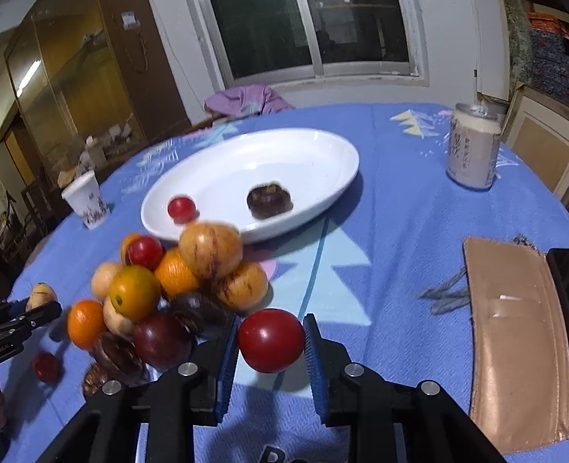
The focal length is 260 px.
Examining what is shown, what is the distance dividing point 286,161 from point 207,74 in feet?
4.22

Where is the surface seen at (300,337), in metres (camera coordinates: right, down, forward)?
(0.007, 0.045, 0.103)

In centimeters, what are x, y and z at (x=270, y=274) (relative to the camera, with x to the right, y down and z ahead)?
(-1.1, 3.4, 20.3)

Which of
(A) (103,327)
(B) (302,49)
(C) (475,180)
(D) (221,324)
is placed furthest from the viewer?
(B) (302,49)

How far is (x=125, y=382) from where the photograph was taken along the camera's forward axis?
0.12 m

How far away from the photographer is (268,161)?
35.9 cm

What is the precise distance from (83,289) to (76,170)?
1436 millimetres

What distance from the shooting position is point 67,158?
53.27 inches

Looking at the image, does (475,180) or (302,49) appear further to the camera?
(302,49)

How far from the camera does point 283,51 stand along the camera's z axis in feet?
4.02

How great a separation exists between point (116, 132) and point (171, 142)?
118.1cm

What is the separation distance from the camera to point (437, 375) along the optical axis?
112 mm

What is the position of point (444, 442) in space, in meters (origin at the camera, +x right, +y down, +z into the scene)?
(0.042, 0.051, 0.039)

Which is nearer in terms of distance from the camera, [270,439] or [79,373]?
[270,439]

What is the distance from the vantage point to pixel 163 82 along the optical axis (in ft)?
3.83

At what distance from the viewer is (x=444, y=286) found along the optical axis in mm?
157

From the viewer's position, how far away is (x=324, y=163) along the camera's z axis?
0.31m

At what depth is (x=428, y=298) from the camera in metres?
0.15

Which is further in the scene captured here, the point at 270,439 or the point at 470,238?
the point at 470,238

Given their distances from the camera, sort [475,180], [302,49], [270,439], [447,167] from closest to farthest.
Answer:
1. [270,439]
2. [475,180]
3. [447,167]
4. [302,49]

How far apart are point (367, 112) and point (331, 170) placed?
0.958 ft

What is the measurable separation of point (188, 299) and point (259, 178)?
21.1 centimetres

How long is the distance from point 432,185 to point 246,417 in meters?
0.29
